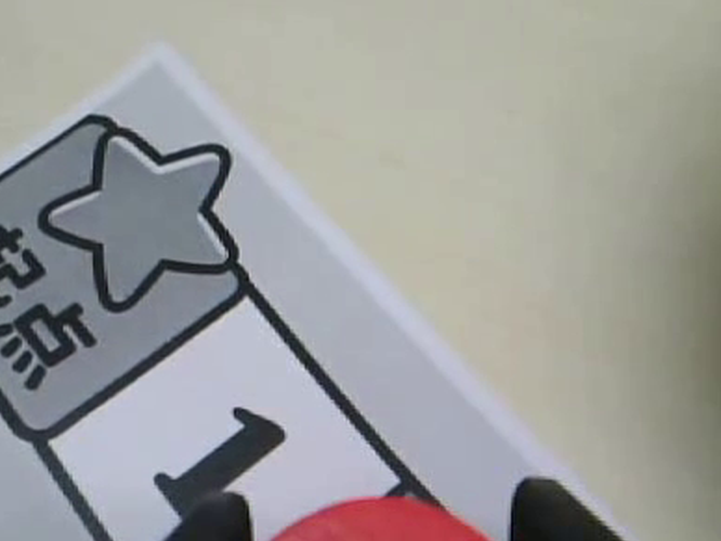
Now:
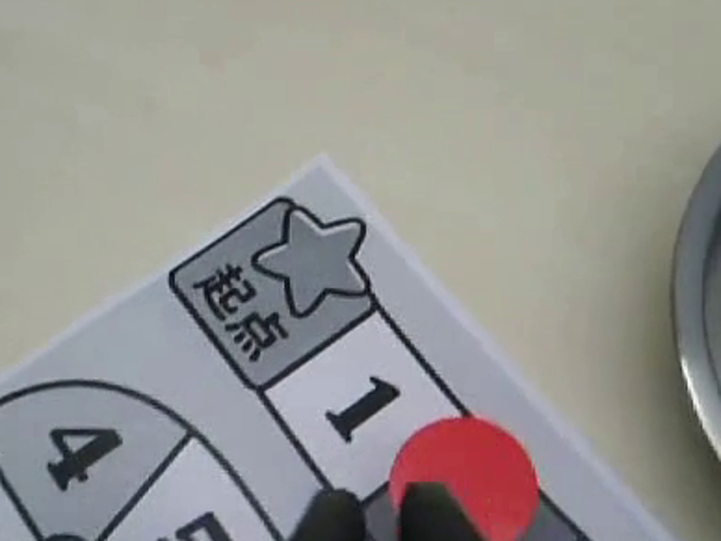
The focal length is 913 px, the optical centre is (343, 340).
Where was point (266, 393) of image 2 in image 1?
[51, 444]
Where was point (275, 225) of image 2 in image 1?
[82, 161]
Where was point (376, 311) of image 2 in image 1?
[246, 296]
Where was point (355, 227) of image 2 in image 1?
[214, 160]
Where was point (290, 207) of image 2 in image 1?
[108, 130]
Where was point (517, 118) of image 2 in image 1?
out of view
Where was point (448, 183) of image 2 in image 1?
[366, 87]
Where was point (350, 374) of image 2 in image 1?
[199, 405]
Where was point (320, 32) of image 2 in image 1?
out of view
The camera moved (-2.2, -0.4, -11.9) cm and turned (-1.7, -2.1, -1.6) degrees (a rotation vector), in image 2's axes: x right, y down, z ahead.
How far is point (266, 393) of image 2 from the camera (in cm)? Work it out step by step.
In image 1: (51, 444)
Lens distortion: small
Corrected for the turn = (51, 444) rotated by (1.7, 2.1, 1.6) degrees = (86, 408)
Disparity in x = 86 − 266 = -180 px
Pixels from centre = 86 − 343 = -257 px
Depth = (focal length × move right − pixels from centre × move ahead) / disparity = (913 × (-2.2) − (-257) × (-11.9)) / (-180) = (-2008.6 − 3058.3) / (-180) = -5066.9 / (-180) = 28.1 cm
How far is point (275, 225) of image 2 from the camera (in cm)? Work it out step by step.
In image 1: (82, 161)
Lens distortion: small
Corrected for the turn = (82, 161) rotated by (1.7, 2.1, 1.6) degrees = (122, 128)
Disparity in x = 122 − 275 = -153 px
Pixels from centre = 122 − 343 = -221 px
Depth = (focal length × move right − pixels from centre × move ahead) / disparity = (913 × (-2.2) − (-221) × (-11.9)) / (-153) = (-2008.6 − 2629.9) / (-153) = -4638.5 / (-153) = 30.3 cm
